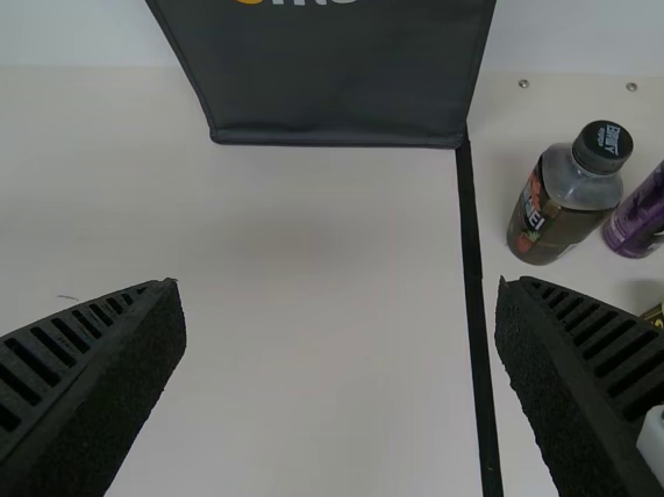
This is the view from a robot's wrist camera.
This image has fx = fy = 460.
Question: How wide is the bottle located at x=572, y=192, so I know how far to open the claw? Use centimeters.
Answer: Approximately 7.6 cm.

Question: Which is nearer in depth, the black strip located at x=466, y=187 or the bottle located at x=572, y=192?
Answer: The bottle.

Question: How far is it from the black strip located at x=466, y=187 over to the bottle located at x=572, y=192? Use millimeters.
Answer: Approximately 166 mm.

